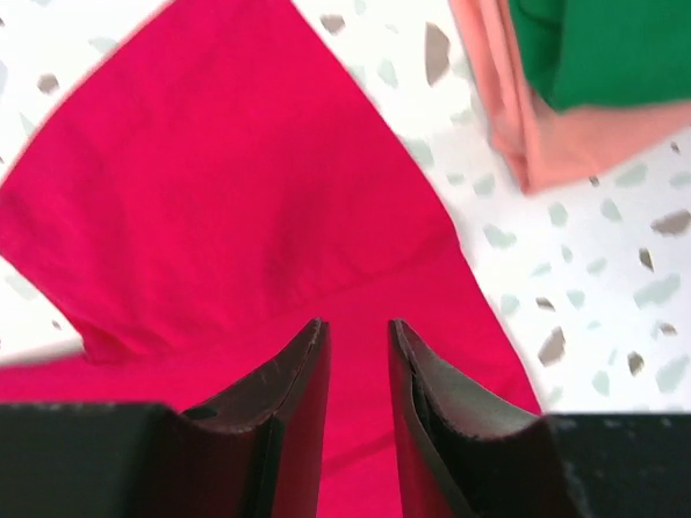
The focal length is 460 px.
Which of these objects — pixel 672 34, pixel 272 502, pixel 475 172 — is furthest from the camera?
pixel 475 172

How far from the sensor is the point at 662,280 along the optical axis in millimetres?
240

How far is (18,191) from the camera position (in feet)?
0.775

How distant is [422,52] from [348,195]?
0.249 feet

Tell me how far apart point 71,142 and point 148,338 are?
0.108 meters

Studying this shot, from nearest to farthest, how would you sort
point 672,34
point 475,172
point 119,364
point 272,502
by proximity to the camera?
point 272,502 → point 672,34 → point 475,172 → point 119,364

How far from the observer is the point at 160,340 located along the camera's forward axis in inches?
10.03

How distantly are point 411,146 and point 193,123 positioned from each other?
0.354ft

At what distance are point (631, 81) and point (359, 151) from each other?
0.386ft

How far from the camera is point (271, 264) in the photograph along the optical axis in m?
0.243

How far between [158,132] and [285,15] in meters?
0.083

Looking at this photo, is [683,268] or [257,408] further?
[683,268]

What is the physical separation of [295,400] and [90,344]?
22.1cm

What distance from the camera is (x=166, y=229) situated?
0.240 meters

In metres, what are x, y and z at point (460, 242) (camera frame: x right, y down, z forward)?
(0.060, -0.009, 0.238)

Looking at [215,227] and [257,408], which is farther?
[215,227]

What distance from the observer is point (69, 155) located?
232 millimetres

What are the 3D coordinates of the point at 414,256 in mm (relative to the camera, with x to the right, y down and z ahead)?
(36, -1, 240)

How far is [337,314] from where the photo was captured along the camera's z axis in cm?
24.8

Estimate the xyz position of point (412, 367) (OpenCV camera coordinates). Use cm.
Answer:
(1.5, 2.4, 9.9)

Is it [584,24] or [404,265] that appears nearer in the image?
[584,24]

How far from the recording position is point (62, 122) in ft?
0.751

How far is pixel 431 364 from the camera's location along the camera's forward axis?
10.1 cm
